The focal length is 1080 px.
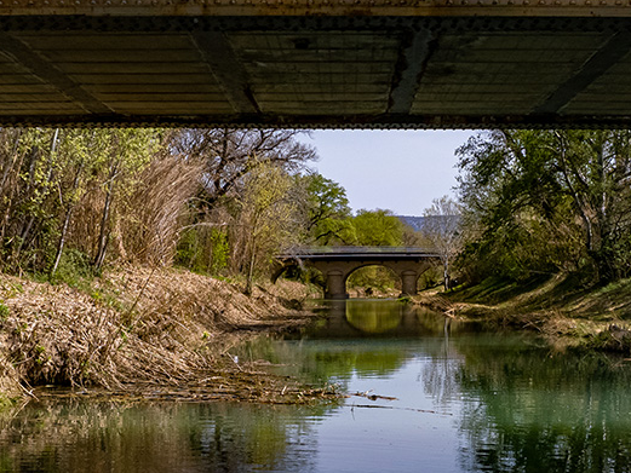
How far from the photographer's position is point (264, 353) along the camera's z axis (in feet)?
62.7

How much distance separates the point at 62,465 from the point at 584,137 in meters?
25.5

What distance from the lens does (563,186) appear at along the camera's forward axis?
3347 centimetres

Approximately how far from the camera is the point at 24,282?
1458 centimetres

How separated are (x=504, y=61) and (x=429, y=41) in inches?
25.5

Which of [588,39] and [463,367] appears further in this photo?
[463,367]

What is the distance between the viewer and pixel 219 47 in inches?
240

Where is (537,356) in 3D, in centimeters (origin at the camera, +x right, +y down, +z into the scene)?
(397, 215, 1917)

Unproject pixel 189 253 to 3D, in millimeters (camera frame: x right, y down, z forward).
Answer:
(-3634, 491, 31545)

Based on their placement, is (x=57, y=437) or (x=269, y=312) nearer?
(x=57, y=437)

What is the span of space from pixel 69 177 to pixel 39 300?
183 inches

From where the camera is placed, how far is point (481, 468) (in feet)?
26.2

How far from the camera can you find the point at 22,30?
568 cm

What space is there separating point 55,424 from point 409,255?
66.4m

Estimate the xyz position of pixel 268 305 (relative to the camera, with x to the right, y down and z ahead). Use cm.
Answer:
(-162, 240, 3772)

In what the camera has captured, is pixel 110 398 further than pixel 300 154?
No

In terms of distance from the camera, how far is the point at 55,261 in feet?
53.1

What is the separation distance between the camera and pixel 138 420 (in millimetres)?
10495

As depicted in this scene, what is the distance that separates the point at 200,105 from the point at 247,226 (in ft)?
90.5

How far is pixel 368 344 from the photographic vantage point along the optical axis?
78.2ft

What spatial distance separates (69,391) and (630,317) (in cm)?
1807

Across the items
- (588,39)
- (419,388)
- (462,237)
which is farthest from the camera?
(462,237)

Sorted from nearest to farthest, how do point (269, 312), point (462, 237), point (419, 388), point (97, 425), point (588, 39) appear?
1. point (588, 39)
2. point (97, 425)
3. point (419, 388)
4. point (269, 312)
5. point (462, 237)
